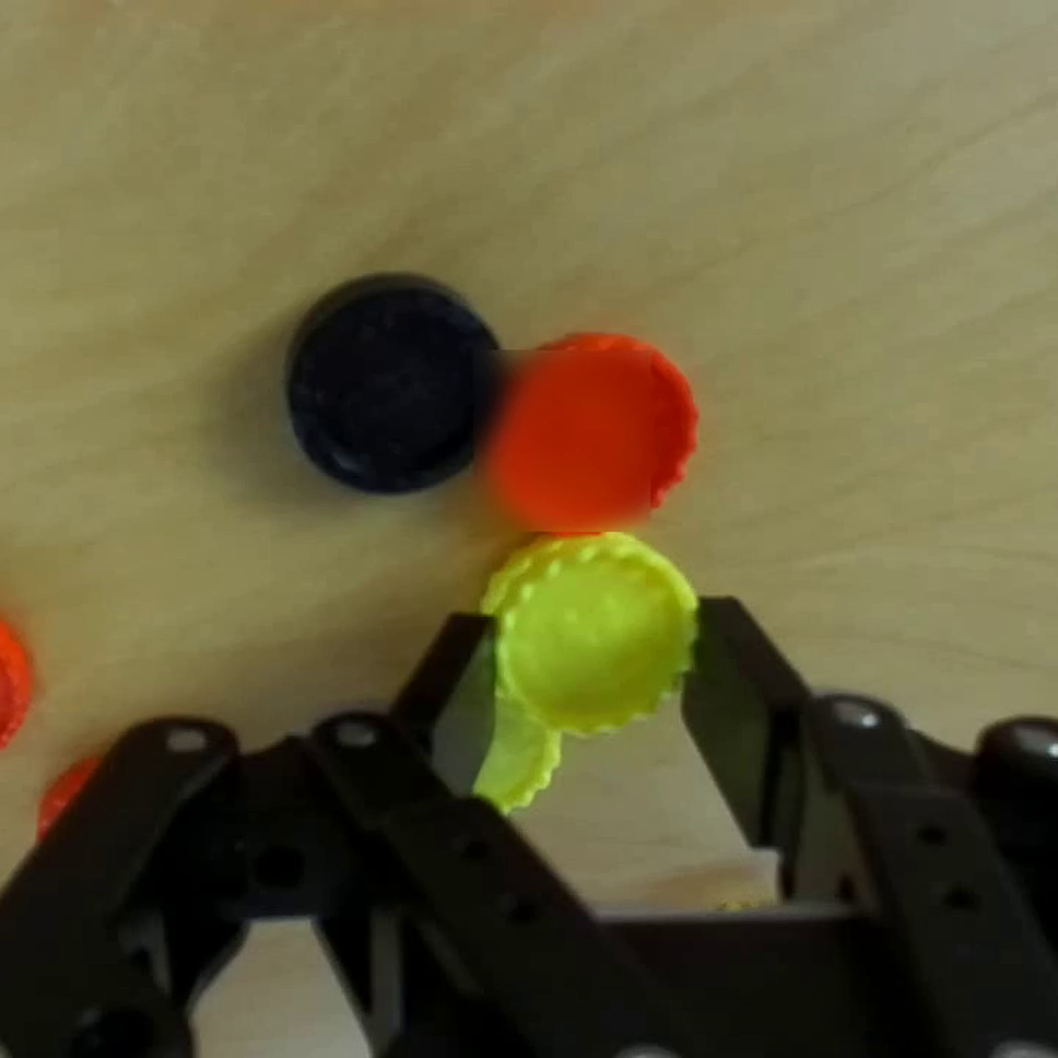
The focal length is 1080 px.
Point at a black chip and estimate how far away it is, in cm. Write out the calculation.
Location: (391, 387)
Opposite edges: (393, 275), (393, 492)
Size in pixels = 492 - 275 = 217 px
Actual size ~ 3.2 cm
Depth = focal length * actual size / size in pixels = 1080 * 3.2 / 217 = 15.9 cm
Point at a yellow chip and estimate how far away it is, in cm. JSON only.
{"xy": [587, 597], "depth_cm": 17.5}
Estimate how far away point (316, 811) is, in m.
0.122
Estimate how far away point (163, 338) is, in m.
0.152
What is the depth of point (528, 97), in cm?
14.3
